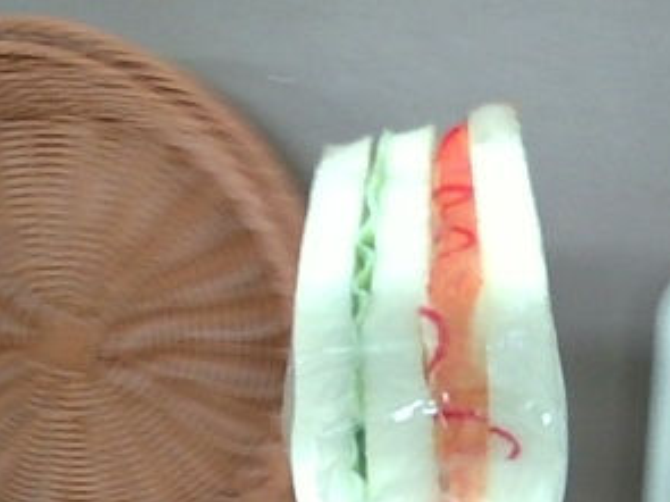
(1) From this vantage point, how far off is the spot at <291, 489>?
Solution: About 40.8cm.
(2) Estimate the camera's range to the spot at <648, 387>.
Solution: About 41.6cm.
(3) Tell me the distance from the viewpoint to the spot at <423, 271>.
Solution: About 17.3cm.
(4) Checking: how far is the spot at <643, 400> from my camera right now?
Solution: About 41.7cm.
